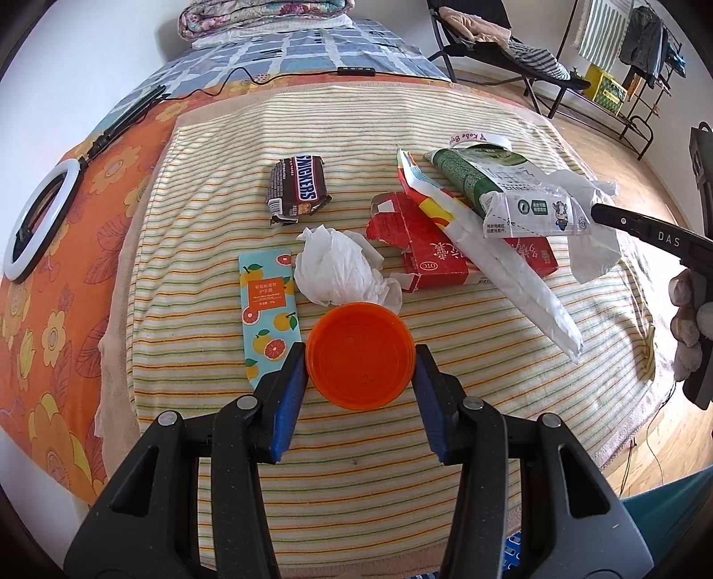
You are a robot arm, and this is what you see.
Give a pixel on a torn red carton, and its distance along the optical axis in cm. (428, 253), 17.2 centimetres
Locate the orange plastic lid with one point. (361, 353)
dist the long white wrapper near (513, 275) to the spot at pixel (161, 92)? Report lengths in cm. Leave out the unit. 64.7
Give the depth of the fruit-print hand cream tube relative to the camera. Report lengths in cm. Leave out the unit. 15.9
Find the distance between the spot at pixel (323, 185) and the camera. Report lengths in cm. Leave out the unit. 19.9
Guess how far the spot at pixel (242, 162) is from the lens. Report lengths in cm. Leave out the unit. 22.9
